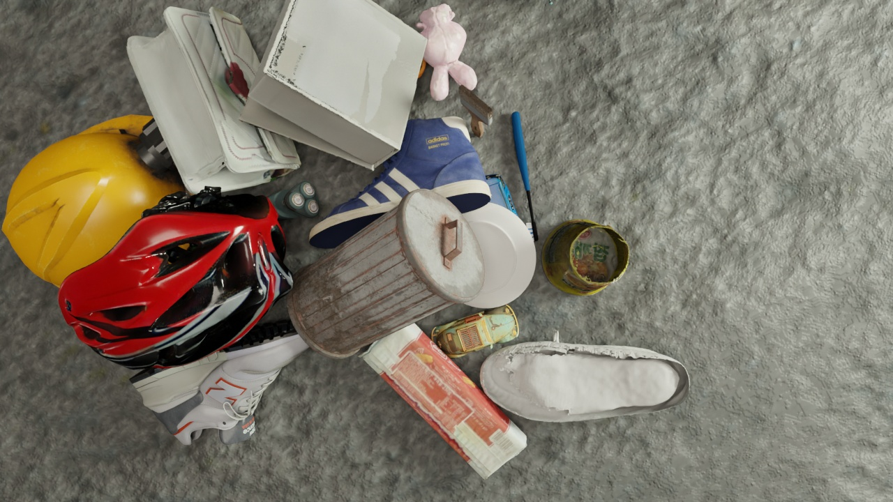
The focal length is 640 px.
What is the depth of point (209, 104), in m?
0.70
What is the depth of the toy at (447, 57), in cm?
79.8
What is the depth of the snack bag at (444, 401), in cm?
80.2
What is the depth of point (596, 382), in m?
0.75
